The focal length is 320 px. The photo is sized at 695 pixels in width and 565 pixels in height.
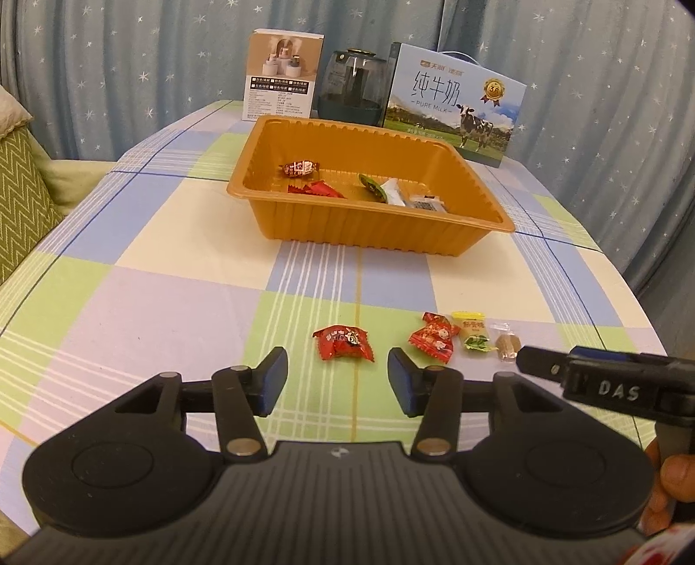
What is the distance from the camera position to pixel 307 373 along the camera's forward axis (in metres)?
0.213

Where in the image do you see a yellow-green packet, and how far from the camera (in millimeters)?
(473,336), 246 millimeters

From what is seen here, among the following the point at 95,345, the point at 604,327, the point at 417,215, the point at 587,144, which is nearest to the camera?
the point at 95,345

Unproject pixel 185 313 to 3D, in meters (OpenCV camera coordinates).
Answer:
(-0.118, 0.029, 0.229)

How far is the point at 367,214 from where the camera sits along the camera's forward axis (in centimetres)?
27.9

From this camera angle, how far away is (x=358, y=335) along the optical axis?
22.7 centimetres

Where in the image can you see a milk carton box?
(452, 104)

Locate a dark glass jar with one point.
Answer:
(354, 90)

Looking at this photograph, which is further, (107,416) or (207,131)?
(207,131)

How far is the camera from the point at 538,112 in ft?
2.295

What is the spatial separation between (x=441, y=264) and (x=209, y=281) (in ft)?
0.753

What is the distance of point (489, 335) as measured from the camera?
26.5 cm

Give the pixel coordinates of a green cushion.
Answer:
(21, 195)

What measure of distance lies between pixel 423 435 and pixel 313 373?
157mm

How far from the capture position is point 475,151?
2.002ft

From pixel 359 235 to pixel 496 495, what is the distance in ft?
0.908

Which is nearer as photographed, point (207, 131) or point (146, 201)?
point (146, 201)

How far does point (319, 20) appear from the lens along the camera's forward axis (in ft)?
2.020

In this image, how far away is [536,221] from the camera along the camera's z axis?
1.521 ft

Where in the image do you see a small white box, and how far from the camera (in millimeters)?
(282, 78), 524 millimeters

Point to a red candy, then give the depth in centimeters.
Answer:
[343, 343], 21.8 centimeters

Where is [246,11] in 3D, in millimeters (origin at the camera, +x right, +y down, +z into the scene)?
(-229, -653, 579)

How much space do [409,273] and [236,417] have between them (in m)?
0.260
